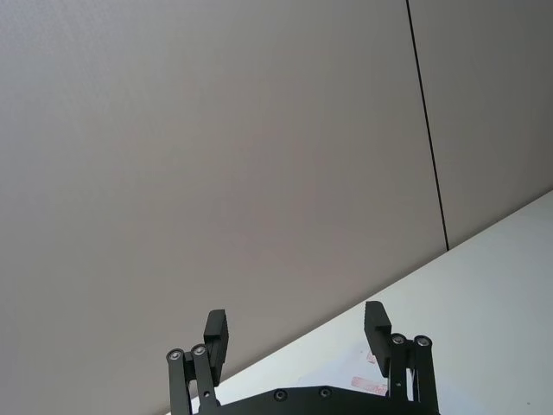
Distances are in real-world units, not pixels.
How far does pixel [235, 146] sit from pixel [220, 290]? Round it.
16 centimetres
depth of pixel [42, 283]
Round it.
31 centimetres
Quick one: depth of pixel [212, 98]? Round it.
35 centimetres
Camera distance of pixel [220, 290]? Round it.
39 centimetres
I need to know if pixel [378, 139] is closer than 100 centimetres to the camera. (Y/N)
Y
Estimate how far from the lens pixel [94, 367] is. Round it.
34 centimetres
